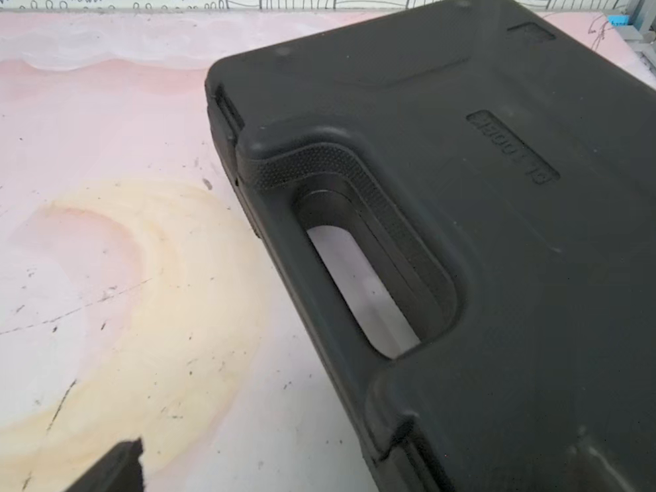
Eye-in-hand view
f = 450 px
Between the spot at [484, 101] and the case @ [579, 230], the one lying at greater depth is the spot at [484, 101].
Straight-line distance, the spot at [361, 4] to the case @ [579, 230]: 33.5 centimeters.
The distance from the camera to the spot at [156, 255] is 22.6 centimeters.
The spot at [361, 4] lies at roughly 40.6 centimeters from the camera.
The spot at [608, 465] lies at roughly 8.3 centimeters from the camera.
